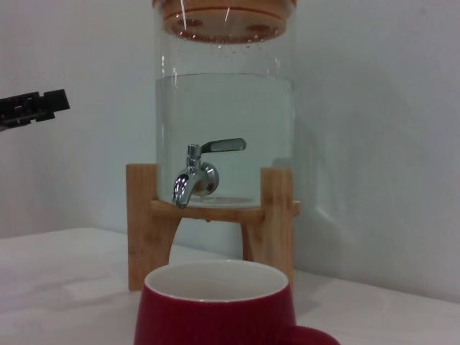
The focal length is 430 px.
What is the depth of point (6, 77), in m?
1.041
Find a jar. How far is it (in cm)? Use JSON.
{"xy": [224, 61], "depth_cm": 41.3}
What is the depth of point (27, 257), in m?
0.643
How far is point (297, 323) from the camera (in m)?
0.407
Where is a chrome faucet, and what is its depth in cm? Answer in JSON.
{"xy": [198, 180], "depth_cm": 39.3}
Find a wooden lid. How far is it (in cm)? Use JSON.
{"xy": [246, 21], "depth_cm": 41.5}
